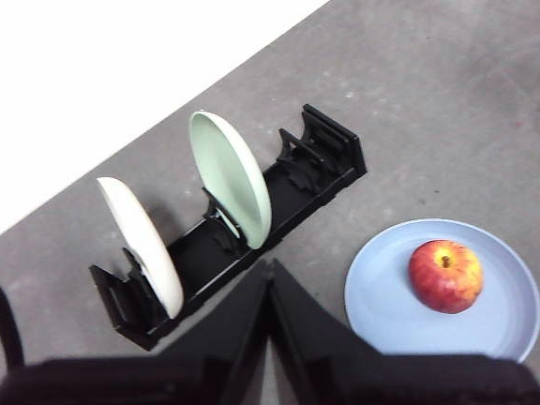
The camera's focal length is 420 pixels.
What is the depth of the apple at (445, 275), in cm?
44.3
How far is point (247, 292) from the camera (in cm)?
10.4
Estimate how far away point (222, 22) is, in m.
0.843
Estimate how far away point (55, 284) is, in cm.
69.4
